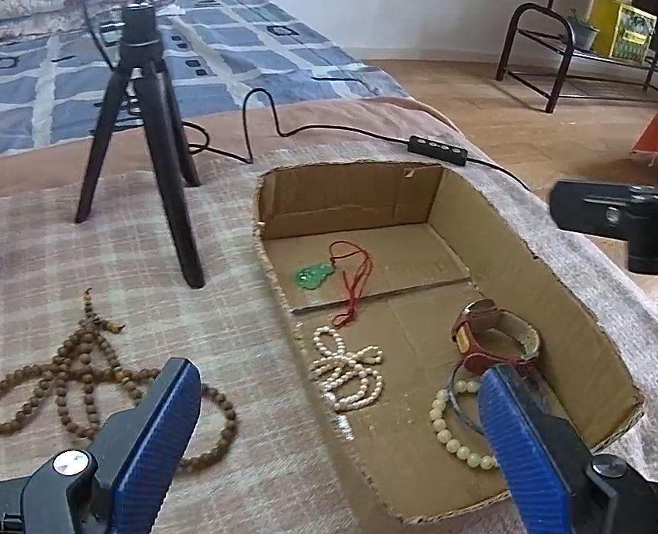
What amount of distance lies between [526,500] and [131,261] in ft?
1.10

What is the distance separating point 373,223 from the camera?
40.4cm

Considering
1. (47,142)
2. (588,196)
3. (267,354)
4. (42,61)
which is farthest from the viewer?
(42,61)

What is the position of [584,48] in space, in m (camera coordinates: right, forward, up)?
(1.093, 1.670, 0.922)

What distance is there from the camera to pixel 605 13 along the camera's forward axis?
5.363 feet

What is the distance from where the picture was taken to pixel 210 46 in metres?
0.80

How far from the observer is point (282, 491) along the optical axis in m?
0.23

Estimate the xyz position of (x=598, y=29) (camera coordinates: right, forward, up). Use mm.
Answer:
(1206, 1687, 1049)

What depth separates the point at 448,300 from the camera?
35.2 cm

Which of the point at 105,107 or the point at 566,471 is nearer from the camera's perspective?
the point at 566,471

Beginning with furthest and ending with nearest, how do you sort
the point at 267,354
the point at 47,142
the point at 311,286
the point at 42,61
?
the point at 42,61 > the point at 47,142 > the point at 311,286 > the point at 267,354

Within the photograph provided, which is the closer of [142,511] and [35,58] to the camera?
[142,511]

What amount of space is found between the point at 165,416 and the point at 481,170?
493 millimetres

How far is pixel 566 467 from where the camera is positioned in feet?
0.25

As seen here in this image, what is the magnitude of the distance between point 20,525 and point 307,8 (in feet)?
5.97

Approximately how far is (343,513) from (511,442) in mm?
166

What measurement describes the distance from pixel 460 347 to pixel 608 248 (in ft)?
3.15

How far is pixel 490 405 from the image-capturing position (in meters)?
0.11

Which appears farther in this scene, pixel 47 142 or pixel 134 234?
pixel 47 142

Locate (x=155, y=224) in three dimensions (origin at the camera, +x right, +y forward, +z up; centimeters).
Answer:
(-14.8, 38.7, 3.5)

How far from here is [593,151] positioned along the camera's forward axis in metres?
1.47

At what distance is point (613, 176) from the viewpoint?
133.8 cm

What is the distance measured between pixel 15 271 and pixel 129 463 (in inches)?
12.79
